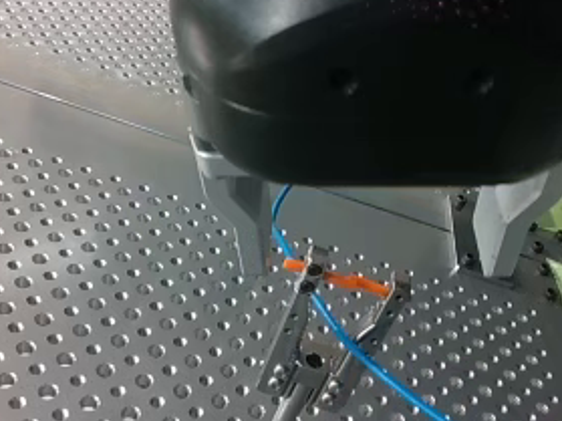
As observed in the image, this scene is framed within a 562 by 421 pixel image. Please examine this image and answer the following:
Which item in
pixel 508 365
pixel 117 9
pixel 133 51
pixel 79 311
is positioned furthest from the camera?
pixel 117 9

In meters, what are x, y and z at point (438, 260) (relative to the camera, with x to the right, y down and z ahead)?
(0.122, 0.039, 0.466)

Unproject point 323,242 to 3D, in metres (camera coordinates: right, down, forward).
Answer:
(0.031, 0.024, 0.444)

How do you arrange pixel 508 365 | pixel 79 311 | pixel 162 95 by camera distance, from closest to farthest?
1. pixel 79 311
2. pixel 508 365
3. pixel 162 95

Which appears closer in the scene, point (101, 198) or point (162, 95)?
point (101, 198)

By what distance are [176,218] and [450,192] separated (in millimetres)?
257

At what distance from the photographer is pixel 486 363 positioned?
1.294 ft

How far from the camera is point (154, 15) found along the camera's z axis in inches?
25.57

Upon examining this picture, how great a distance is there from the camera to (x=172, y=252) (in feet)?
1.294

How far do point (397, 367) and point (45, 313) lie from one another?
206 mm

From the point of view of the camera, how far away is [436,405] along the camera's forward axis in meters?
0.355

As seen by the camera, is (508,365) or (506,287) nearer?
(508,365)

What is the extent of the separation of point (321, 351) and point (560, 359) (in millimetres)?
286

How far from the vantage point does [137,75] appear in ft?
1.804

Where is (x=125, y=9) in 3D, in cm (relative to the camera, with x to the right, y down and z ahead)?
(-15.5, -20.2, 63.9)

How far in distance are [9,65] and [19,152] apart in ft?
0.370

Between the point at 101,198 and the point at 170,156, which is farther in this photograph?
the point at 170,156

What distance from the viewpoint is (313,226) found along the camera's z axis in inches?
17.92

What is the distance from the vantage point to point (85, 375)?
313 mm

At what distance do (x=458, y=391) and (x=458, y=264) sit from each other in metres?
0.120

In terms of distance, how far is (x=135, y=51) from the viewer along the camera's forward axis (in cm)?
57.9

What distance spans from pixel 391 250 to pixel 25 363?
0.260 m

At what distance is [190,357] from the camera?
339 mm
